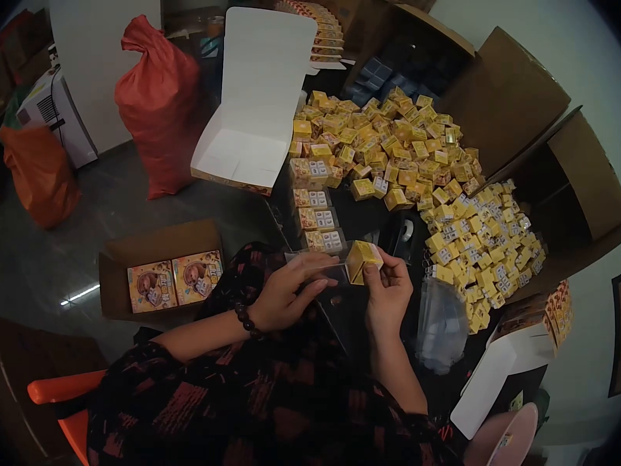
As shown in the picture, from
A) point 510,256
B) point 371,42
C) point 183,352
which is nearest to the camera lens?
point 183,352

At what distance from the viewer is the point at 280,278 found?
0.31m

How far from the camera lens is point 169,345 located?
0.29 m

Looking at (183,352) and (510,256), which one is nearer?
(183,352)

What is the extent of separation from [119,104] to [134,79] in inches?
4.38

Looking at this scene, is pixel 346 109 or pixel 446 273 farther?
pixel 346 109

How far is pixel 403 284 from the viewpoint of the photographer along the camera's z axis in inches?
12.80

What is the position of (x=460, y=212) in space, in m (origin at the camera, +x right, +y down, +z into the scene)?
(0.432, -0.059, 0.590)

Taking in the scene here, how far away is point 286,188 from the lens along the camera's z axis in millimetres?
551

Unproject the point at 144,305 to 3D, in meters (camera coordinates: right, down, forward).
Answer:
(-0.611, 0.269, 0.697)

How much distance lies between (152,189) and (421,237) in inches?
48.67

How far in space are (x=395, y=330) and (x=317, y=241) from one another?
0.24 meters

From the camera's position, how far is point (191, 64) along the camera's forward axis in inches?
24.88

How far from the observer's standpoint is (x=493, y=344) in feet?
1.68

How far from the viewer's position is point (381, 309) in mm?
315

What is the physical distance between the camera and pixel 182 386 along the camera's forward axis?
0.585ft

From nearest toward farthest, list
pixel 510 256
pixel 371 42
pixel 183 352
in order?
pixel 183 352
pixel 510 256
pixel 371 42

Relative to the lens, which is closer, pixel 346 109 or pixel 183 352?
pixel 183 352

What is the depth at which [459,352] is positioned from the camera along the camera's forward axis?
45.1 centimetres

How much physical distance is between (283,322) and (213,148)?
479 millimetres

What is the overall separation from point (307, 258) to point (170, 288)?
0.70 meters

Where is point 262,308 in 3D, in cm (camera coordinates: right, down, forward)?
(-6.5, 10.1, 30.6)

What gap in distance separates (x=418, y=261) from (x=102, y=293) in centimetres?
93.5
